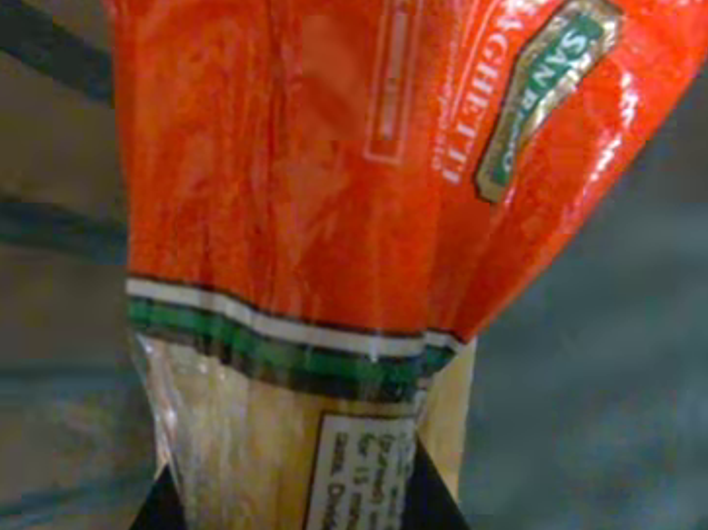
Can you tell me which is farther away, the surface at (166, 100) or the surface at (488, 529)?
surface at (488, 529)
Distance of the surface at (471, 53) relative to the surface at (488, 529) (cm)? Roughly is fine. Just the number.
20
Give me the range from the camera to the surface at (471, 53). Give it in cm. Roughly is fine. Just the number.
6
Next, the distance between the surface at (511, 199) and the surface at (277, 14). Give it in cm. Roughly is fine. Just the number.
3
